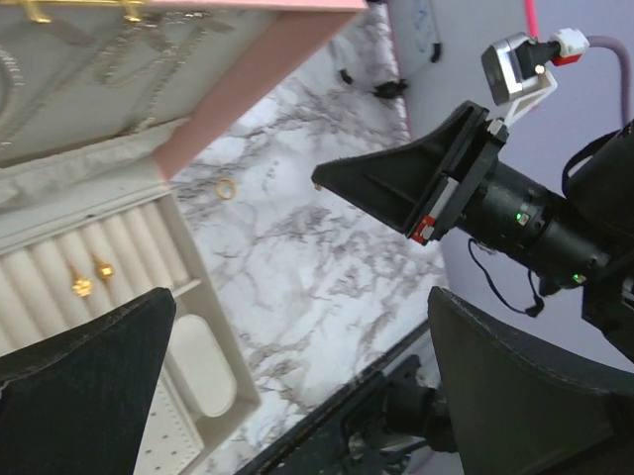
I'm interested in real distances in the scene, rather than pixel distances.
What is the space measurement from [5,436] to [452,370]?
0.104 m

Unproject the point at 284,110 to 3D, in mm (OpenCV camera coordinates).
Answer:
(-37, -145, 490)

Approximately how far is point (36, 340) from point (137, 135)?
0.118 m

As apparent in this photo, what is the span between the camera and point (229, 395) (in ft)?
0.932

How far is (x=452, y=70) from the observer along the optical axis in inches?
20.80

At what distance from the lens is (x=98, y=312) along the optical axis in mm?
245

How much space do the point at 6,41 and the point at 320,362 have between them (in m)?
0.432

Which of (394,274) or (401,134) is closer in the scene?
(394,274)

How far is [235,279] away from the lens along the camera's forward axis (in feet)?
1.336

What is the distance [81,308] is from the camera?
0.781 ft

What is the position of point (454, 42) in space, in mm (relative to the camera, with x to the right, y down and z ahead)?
(163, -233, 508)

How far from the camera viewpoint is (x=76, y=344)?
0.092 meters

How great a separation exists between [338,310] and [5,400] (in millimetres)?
463

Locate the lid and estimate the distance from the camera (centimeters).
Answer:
[234, 80], 20.7 centimeters

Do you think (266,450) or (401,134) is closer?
(266,450)

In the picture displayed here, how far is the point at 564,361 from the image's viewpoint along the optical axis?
82mm

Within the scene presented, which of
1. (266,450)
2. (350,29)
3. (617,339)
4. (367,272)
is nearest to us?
(617,339)

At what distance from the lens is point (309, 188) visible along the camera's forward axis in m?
0.508
